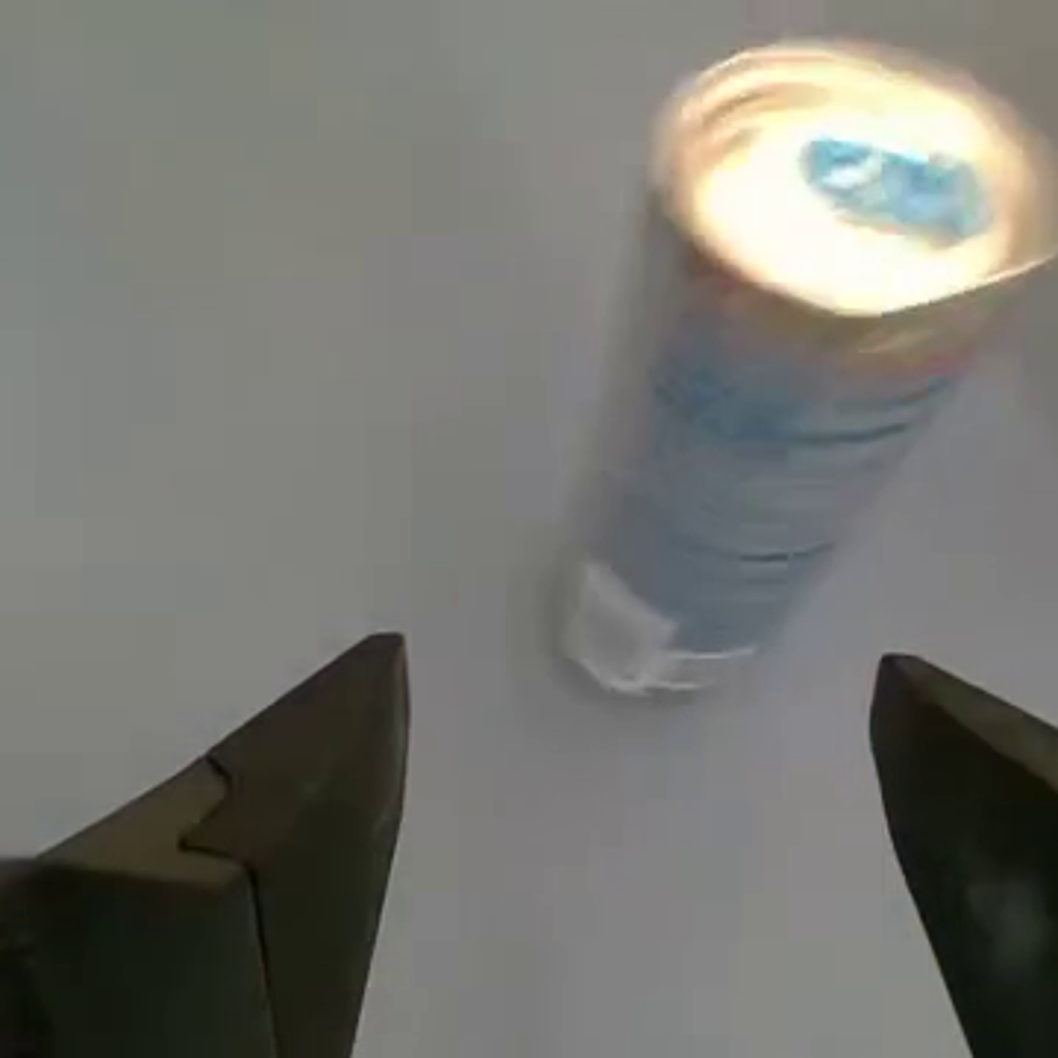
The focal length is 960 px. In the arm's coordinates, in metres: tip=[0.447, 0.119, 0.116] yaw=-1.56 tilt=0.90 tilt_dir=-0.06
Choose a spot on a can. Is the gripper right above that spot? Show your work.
Can: at (856, 180)
Where the gripper would land: (564, 885)
Error right in the picture ≈ 0.031 m
Error up in the picture ≈ 0.074 m
Picture right, in the arm's axes = (cos(yaw), sin(yaw)) = (cos(-1.56), sin(-1.56)) = (0.011, -1.000)
Picture up, in the arm's axes = (-sin(yaw), cos(yaw)) = (1.000, 0.011)
Move = error right × picture right + error up × picture up = 0.031 × (0.011, -1.000) + 0.074 × (1.000, 0.011) = (0.074, -0.030) m
Goal = tip + move = (0.447, 0.119) + (0.074, -0.030) = (0.521, 0.089) m
Length of the move = √(0.074² + (-0.030)²) = 0.080 m
Lined up (within 0.02 m)? 0.080 ≥ 0.02, so no
